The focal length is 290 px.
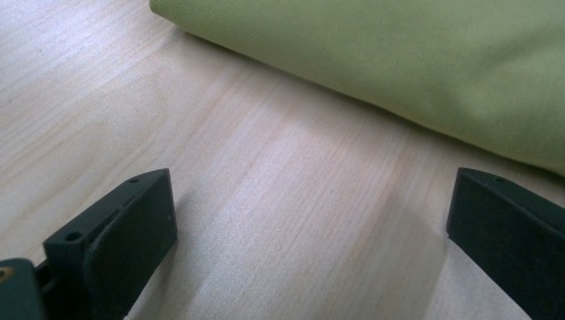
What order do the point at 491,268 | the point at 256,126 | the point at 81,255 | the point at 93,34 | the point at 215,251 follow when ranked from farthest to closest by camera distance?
1. the point at 93,34
2. the point at 256,126
3. the point at 215,251
4. the point at 491,268
5. the point at 81,255

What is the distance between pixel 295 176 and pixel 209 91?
56 millimetres

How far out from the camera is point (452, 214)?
0.09 meters

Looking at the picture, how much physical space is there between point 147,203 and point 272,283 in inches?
1.88

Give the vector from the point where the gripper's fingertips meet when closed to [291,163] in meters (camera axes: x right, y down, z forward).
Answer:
(-0.006, -0.006, 0.001)

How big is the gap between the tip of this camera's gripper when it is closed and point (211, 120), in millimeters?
47

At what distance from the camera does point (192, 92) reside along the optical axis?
128 mm

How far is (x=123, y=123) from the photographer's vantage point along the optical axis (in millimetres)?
119

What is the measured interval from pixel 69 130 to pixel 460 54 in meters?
0.15

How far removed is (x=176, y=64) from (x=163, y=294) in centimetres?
9.9

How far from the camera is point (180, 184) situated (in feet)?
0.35

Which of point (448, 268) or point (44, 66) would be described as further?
point (44, 66)

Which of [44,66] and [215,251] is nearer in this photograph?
[215,251]

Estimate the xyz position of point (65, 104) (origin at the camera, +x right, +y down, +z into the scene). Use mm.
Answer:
(-92, -24, 122)

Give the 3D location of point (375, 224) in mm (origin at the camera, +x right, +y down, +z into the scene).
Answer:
(33, 23, 104)

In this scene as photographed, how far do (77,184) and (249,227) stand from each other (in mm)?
66

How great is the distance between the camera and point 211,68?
135 mm

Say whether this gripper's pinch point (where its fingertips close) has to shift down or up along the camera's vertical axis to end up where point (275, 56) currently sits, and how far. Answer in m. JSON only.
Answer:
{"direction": "up", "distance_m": 0.050}

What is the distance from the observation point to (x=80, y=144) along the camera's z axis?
114 mm

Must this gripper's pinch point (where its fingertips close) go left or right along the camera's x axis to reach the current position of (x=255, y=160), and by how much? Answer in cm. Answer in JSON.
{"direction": "left", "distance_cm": 2.0}

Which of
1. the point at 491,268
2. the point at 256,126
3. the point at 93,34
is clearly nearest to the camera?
the point at 491,268

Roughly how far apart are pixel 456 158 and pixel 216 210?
9.9cm

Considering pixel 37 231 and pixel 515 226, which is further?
pixel 37 231

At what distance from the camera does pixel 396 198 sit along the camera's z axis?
10.9 cm

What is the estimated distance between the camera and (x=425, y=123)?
108 mm

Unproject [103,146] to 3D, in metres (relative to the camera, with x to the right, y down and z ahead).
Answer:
(-0.071, -0.006, 0.114)

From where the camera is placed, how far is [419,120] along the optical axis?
109 millimetres
